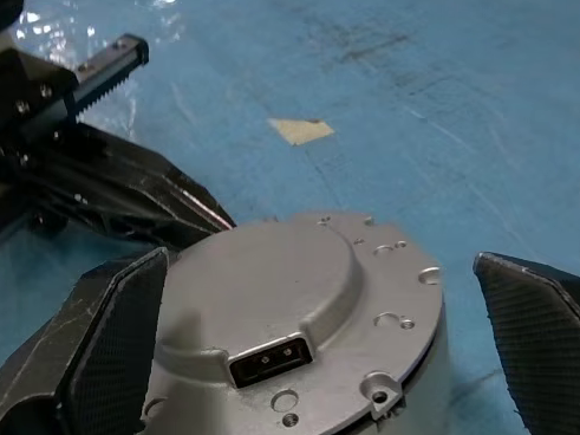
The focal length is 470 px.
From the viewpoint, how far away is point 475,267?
4.03 inches

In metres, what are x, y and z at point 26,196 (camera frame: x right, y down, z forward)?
(-0.089, -0.007, 0.154)

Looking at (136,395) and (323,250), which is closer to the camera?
(136,395)

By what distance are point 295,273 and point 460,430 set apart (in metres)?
0.074

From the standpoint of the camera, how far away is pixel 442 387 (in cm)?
10.2

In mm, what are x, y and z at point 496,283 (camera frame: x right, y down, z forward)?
(41, 13, 94)

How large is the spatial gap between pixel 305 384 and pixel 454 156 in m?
0.163

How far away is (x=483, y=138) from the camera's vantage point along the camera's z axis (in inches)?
9.10

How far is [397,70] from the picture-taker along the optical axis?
281 mm

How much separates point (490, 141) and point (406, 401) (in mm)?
175

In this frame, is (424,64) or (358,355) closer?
(358,355)

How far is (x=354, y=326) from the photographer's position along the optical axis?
101 mm

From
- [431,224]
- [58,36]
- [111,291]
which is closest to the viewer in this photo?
[111,291]

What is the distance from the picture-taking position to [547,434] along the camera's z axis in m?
0.077

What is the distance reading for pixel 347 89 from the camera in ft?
0.881

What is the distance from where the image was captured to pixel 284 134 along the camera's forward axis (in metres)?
0.241

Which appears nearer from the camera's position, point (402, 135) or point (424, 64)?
point (402, 135)

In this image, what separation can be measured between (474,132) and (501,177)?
34 millimetres

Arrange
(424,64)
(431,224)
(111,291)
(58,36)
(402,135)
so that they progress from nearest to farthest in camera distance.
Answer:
(111,291), (431,224), (402,135), (424,64), (58,36)

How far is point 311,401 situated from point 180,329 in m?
0.033

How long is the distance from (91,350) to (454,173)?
0.185 meters

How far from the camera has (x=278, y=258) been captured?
115mm

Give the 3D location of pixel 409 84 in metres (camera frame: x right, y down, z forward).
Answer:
(0.068, -0.076, 0.269)
